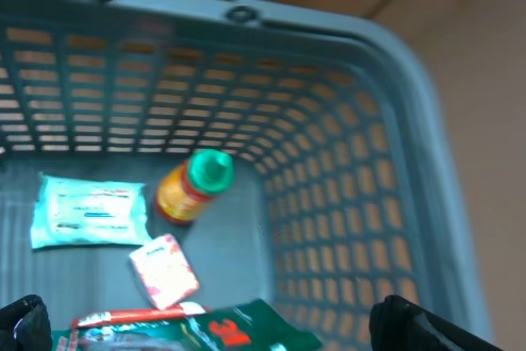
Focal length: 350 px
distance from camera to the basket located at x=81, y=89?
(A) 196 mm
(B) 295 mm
(B) 295 mm
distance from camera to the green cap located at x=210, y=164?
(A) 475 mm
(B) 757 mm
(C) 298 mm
(C) 298 mm
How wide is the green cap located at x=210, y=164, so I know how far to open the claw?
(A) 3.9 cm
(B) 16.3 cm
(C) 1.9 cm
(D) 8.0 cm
(A) 3.9 cm
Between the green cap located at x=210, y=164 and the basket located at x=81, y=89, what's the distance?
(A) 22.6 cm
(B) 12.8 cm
(B) 12.8 cm
